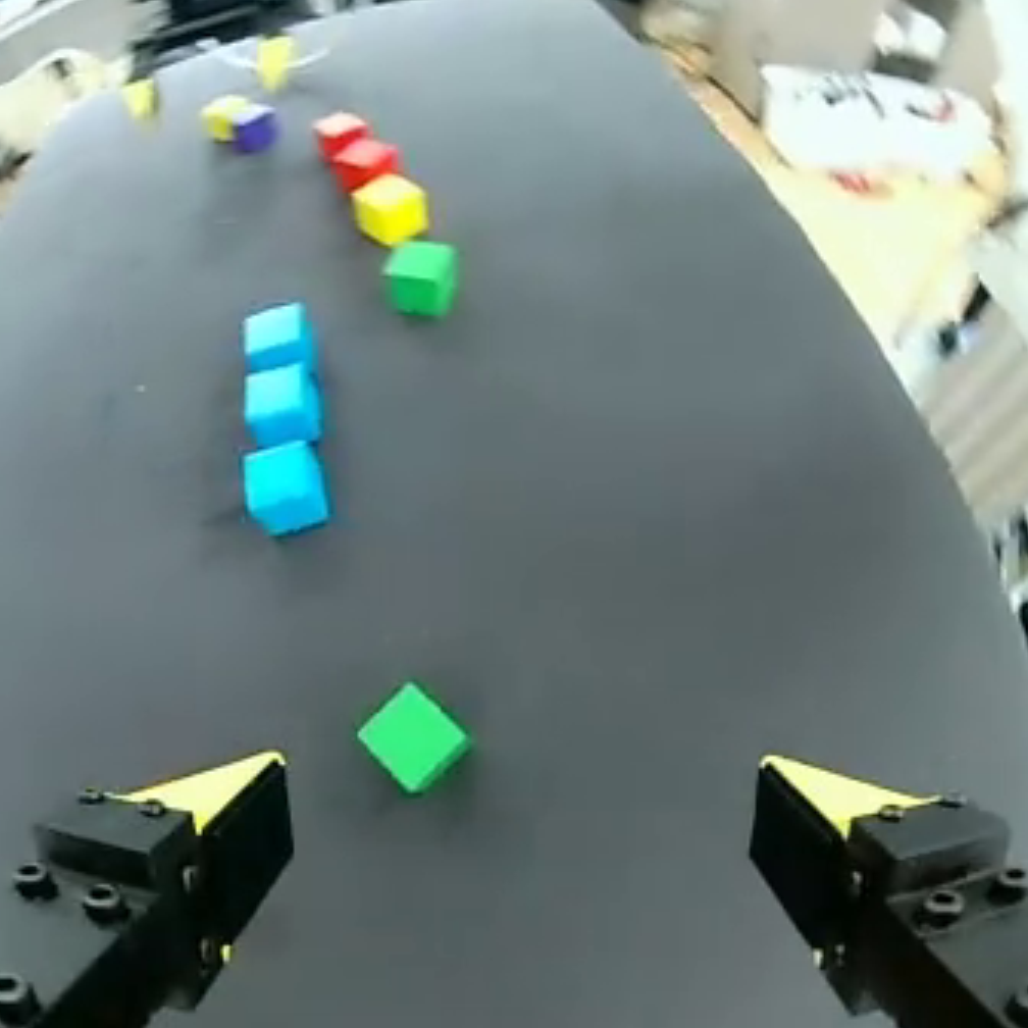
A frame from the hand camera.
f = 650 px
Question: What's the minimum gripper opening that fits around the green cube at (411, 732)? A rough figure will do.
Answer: 0.03 metres

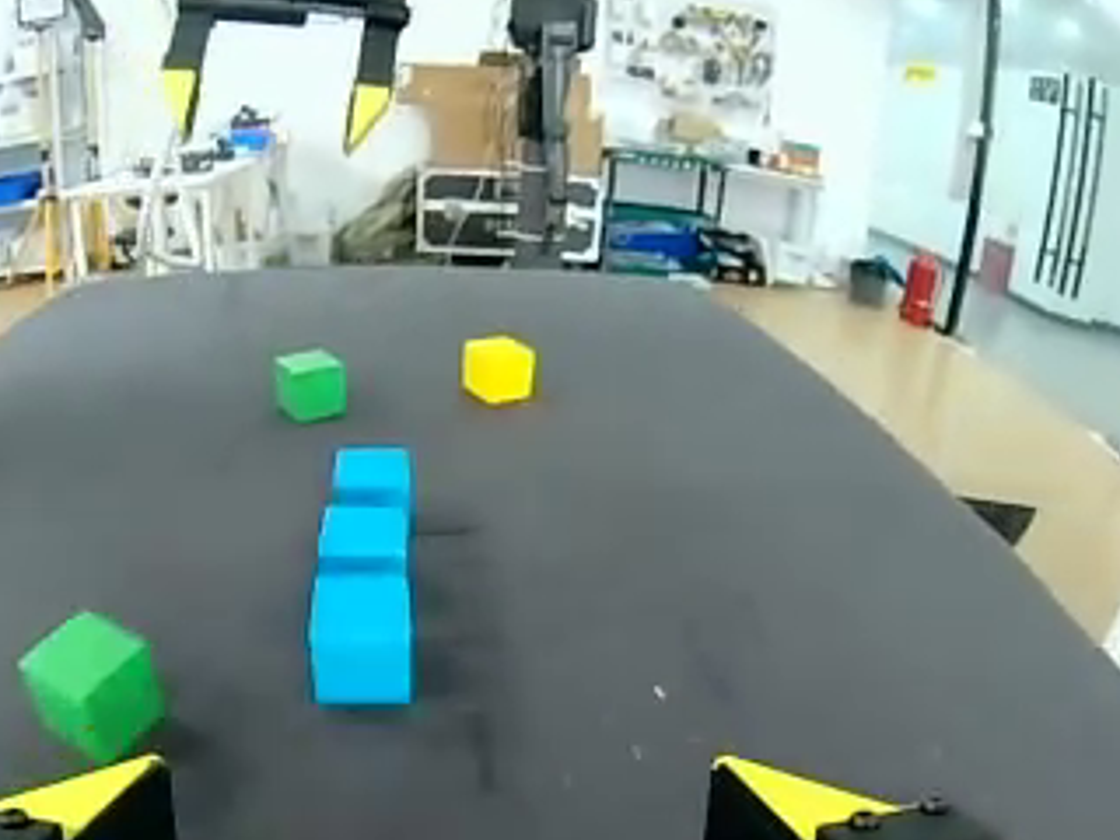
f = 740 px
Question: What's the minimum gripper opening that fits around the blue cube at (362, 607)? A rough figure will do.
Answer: 0.03 metres

